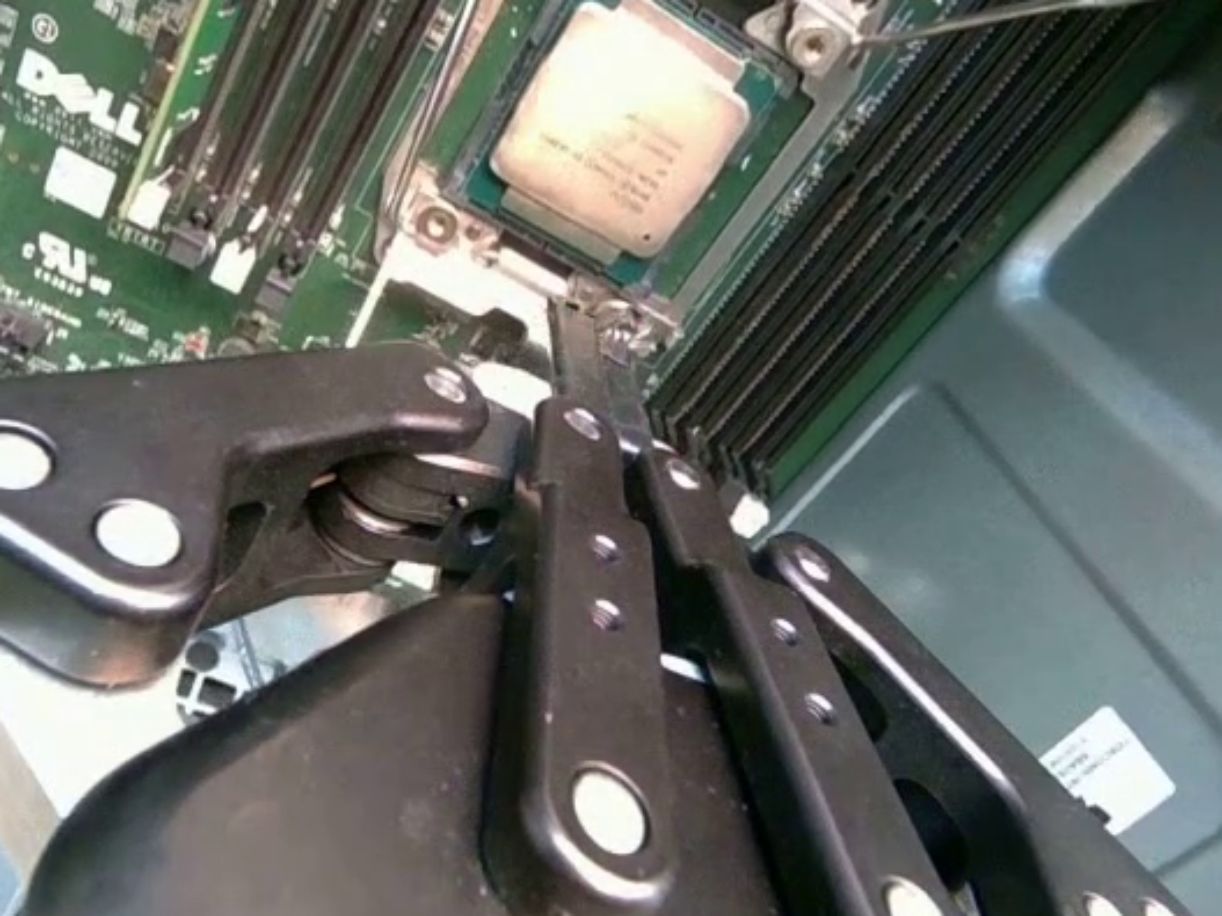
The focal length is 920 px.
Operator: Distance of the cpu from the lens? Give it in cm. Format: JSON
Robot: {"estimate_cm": 18.3}
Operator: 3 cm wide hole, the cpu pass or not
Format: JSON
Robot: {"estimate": false}
